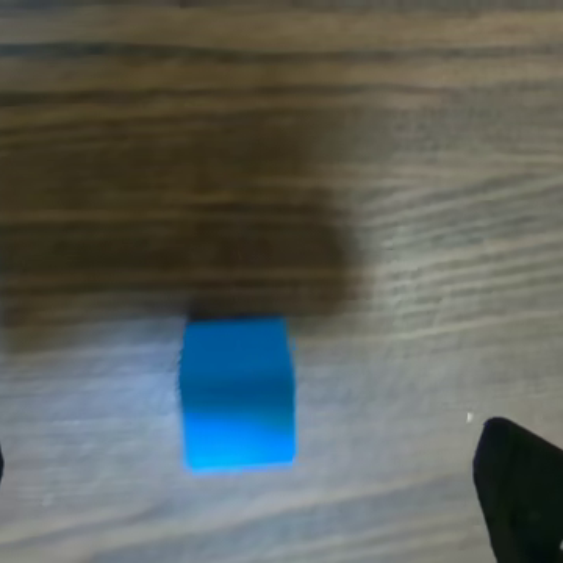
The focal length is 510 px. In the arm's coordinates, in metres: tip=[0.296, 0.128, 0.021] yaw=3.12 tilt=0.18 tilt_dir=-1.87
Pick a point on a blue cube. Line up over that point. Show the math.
Blue cube: pixel (238, 390)
Spot straight below the gripper: (239, 405)
Gap right in the picture: about 0.000 m
Gap up in the picture: about 0.004 m
Picture right, in the arm's axes = (cos(yaw), sin(yaw)) = (cos(3.12), sin(3.12)) = (-1.000, 0.022)
Picture up, in the arm's axes = (-sin(yaw), cos(yaw)) = (-0.022, -1.000)
Move = gap right * picture right + gap up * picture up = 0.000 * (-1.000, 0.022) + 0.004 * (-0.022, -1.000) = (0.000, -0.004) m
New position = tip + move = (0.296, 0.128) + (0.000, -0.004) = (0.296, 0.124) m
Distance to move = sqrt(0.000^2 + (-0.004)^2) = 0.004 m
Lined up already (within 0.02 m)? 0.004 < 0.02, so yes
